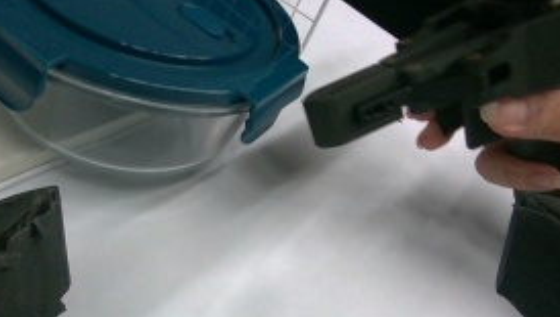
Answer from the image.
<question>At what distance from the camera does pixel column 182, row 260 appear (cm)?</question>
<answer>Approximately 20.4 cm.</answer>
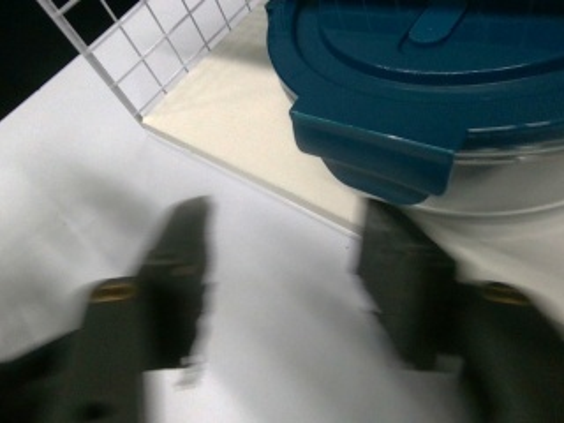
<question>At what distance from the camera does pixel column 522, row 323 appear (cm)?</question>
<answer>Approximately 6.7 cm.</answer>
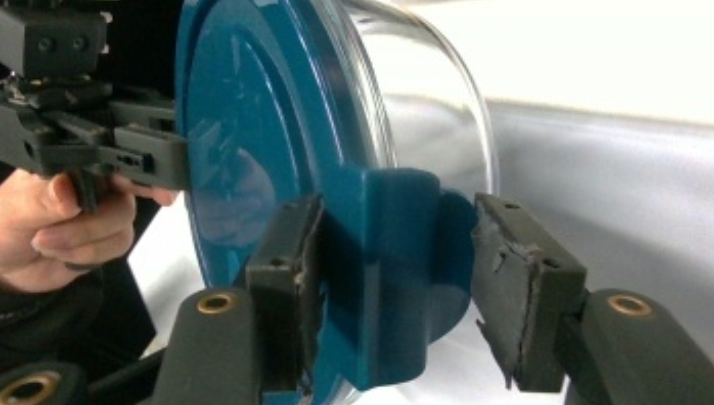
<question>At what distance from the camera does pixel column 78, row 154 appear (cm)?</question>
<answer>Approximately 19.8 cm.</answer>
